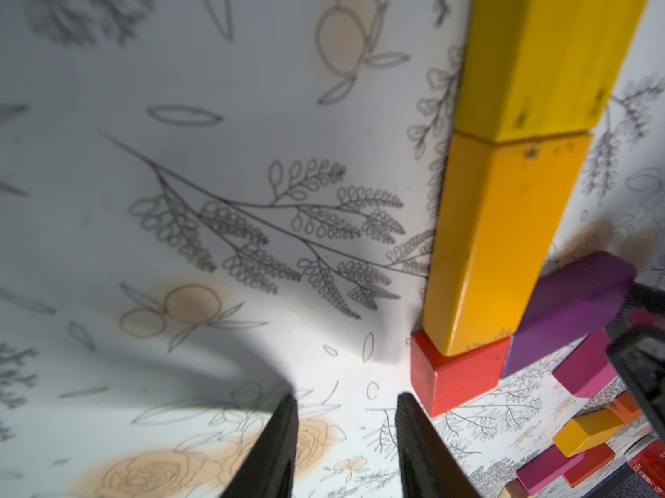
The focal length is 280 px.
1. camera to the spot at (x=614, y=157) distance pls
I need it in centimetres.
8.7 cm.
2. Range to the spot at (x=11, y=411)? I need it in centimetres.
6.5 cm.
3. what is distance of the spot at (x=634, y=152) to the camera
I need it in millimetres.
89 mm.
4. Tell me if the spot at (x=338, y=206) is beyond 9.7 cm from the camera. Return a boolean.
False
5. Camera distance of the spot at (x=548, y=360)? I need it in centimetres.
15.0 cm.
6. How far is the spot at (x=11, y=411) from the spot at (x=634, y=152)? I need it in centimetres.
18.5 cm.
